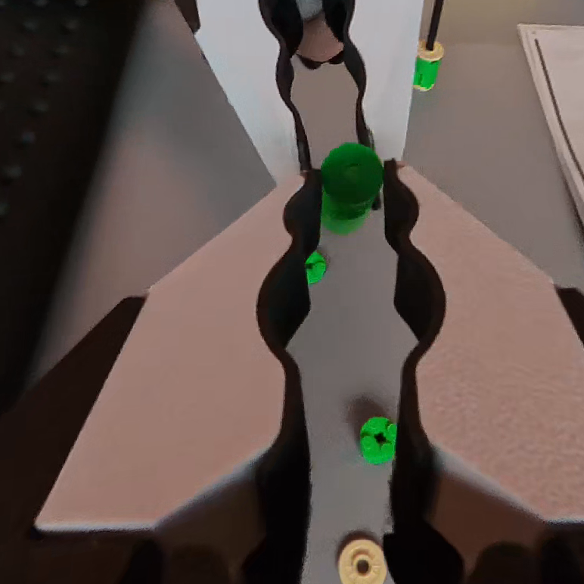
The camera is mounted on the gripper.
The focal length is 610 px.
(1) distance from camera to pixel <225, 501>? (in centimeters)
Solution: 7.1
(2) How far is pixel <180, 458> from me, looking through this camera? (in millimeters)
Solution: 75
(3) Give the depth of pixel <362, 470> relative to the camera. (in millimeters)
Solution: 249
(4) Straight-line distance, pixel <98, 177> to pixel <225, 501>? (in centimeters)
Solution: 27.7
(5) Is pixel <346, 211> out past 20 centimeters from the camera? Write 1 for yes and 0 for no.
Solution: 0
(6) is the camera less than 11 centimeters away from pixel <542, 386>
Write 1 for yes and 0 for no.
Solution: 1
